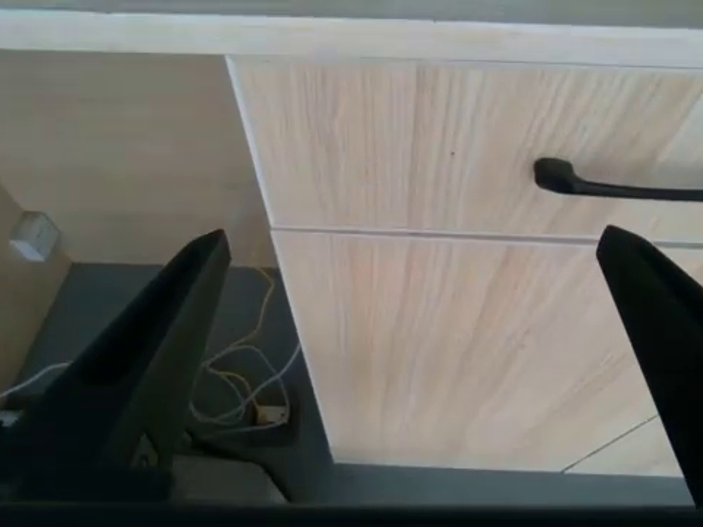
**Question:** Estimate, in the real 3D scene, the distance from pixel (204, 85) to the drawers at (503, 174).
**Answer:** Close to 611 mm.

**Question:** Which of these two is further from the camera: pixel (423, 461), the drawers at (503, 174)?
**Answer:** Pixel (423, 461) is more distant.

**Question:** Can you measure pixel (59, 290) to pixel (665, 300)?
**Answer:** About 1328 mm.

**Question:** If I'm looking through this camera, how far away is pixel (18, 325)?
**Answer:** Looks like 1086 mm.

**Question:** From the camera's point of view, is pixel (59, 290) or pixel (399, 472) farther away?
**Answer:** The farther one is pixel (59, 290).

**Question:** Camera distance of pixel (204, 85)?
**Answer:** Estimated at 760 mm.

